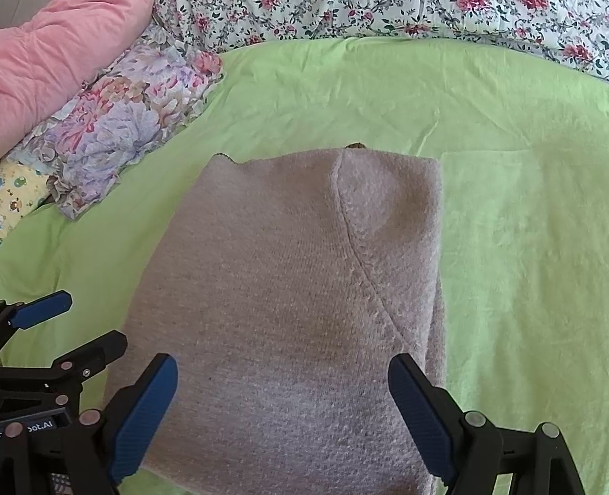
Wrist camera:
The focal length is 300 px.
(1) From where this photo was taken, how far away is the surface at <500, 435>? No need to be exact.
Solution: The surface at <500, 435> sits about 0.06 meters away.
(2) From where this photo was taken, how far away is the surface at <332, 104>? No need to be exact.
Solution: The surface at <332, 104> sits about 0.42 meters away.
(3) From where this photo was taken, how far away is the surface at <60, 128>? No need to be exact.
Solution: The surface at <60, 128> sits about 0.40 meters away.
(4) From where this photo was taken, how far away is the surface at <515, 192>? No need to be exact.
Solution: The surface at <515, 192> sits about 0.25 meters away.
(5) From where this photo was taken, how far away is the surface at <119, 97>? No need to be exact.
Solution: The surface at <119, 97> sits about 0.46 meters away.
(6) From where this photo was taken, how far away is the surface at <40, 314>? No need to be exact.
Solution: The surface at <40, 314> sits about 0.16 meters away.
